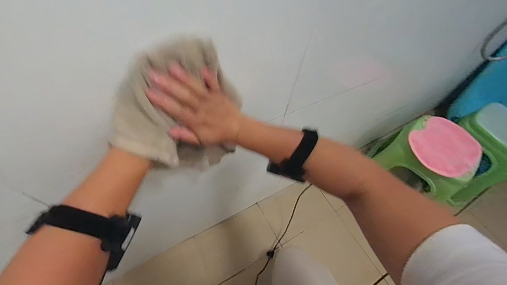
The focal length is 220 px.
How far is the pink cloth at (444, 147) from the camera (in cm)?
77.3
